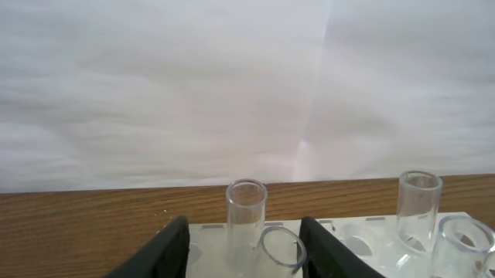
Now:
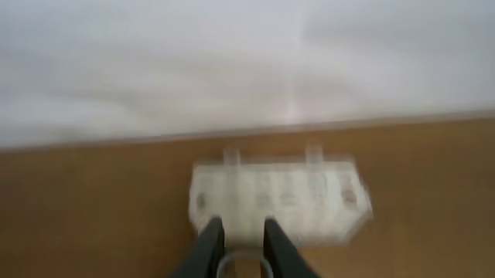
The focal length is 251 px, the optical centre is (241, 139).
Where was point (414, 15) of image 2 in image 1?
[448, 41]
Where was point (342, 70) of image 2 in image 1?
[363, 110]
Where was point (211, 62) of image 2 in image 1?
[191, 82]
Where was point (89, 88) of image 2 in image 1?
[0, 110]
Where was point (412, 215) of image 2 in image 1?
out of view
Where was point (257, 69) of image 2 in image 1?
[253, 98]
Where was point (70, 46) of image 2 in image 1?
out of view
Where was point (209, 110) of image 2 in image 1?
[181, 160]
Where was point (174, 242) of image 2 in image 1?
out of view
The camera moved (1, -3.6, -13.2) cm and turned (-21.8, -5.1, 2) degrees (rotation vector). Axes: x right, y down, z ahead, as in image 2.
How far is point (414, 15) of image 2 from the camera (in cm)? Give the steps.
Match in image 1: (448, 41)
Lens distortion: small
Corrected for the turn = (448, 41) rotated by (21.8, 5.1, -2) degrees = (555, -128)
Shift in y = -128 - 15 = -143 px
Pixels from centre = -128 - 139 = -267 px
Depth = (focal length * move down - pixels from centre * move ahead) / shift = (251 * (-3.6) - (-267) * (-13.2)) / (-143) = (-903.6 - 3524.4) / (-143) = -4428 / (-143) = 31.0 cm
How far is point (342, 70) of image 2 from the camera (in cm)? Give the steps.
Match in image 1: (363, 110)
Lens distortion: small
Corrected for the turn = (363, 110) rotated by (21.8, 5.1, -2) degrees = (408, -7)
Shift in y = -7 - 70 = -77 px
Pixels from centre = -7 - 139 = -146 px
Depth = (focal length * move down - pixels from centre * move ahead) / shift = (251 * (-3.6) - (-146) * (-13.2)) / (-77) = (-903.6 - 1927.2) / (-77) = -2830.8 / (-77) = 36.8 cm
